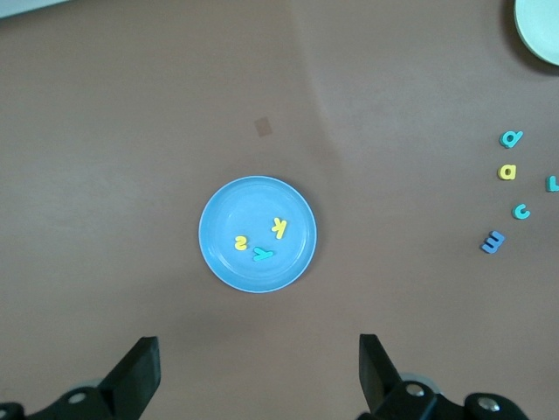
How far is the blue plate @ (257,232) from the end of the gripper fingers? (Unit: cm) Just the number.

42.3

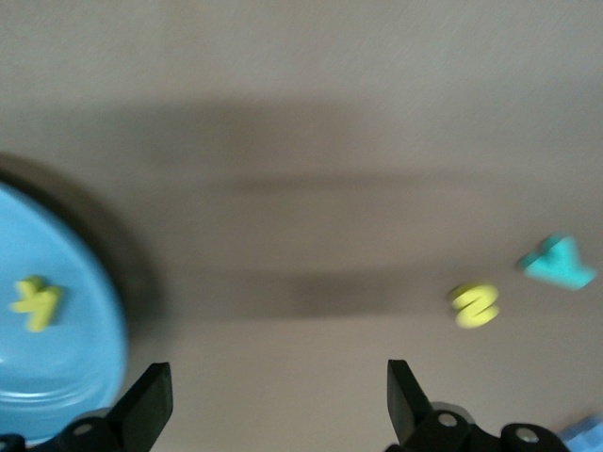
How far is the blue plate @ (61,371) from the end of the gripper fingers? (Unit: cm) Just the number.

17.6

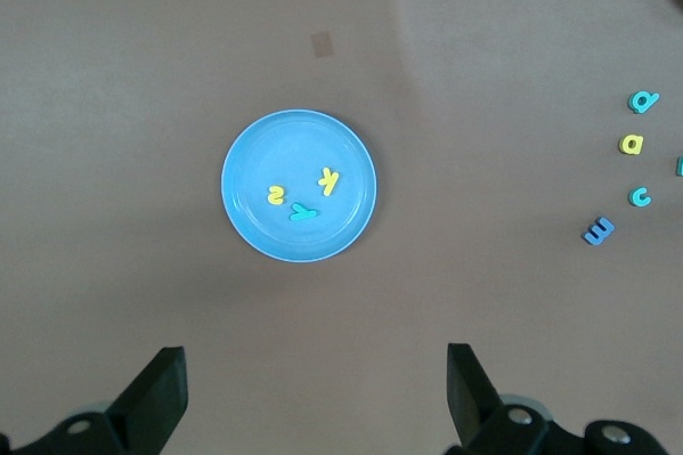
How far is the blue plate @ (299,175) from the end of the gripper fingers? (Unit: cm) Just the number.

42.4

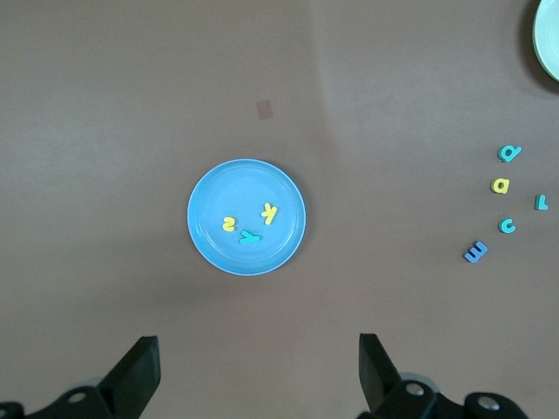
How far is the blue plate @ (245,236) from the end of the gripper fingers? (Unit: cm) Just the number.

42.4

